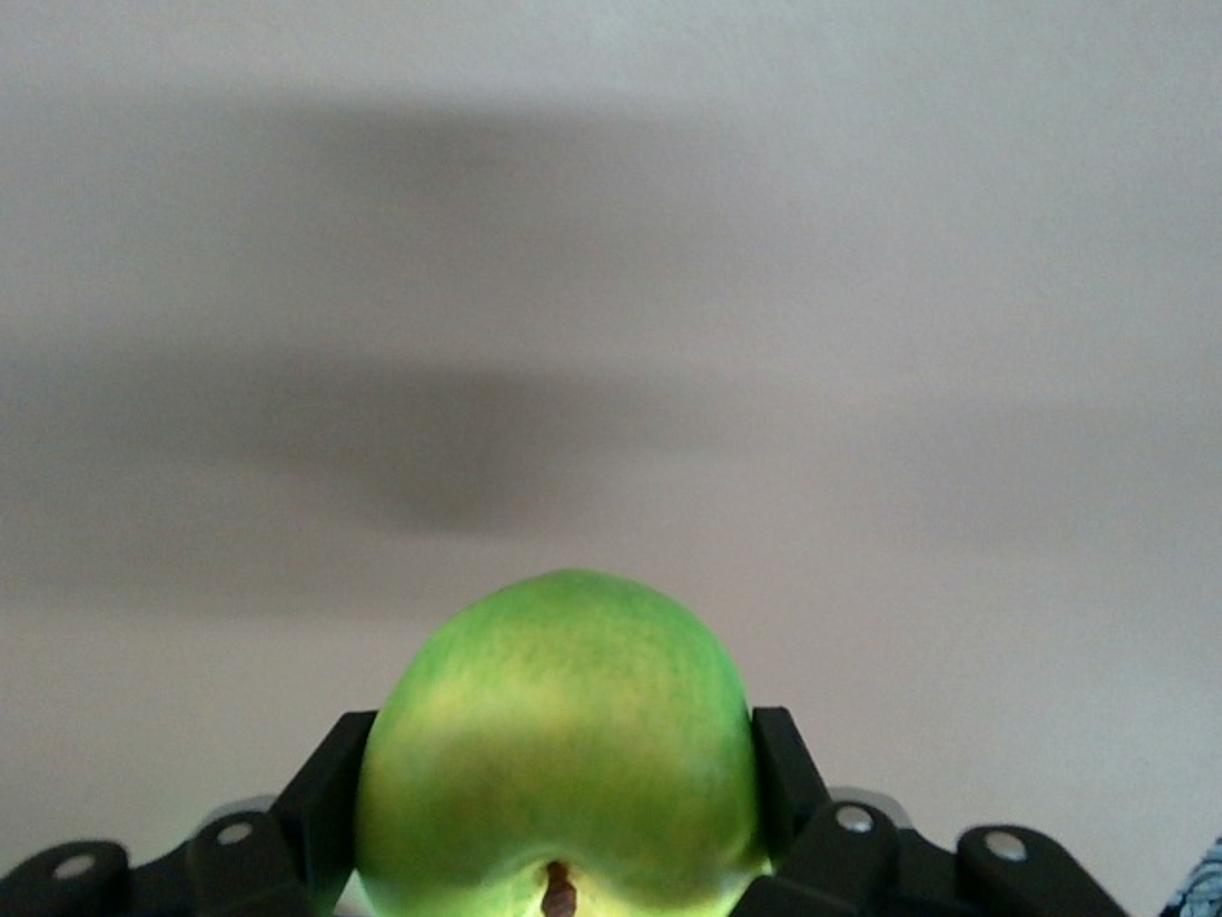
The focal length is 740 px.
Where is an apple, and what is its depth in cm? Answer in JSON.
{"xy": [558, 763], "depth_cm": 12.3}
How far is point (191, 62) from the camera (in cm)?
26.4
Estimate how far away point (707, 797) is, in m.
0.126
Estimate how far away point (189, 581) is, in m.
0.376
